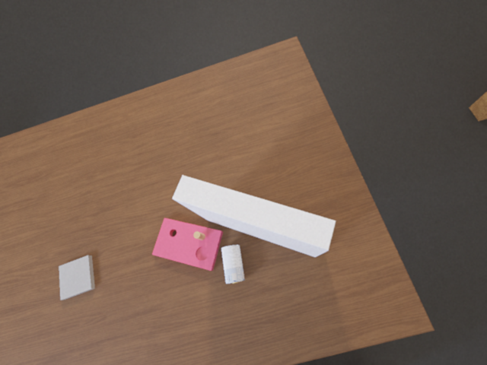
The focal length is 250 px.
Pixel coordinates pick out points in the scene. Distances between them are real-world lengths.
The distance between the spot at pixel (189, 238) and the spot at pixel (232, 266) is 4.1 inches.
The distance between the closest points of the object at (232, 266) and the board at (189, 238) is 0.4 inches.
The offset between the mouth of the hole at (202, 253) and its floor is 0.2 inches.
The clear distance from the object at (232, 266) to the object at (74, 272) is 10.6 inches.
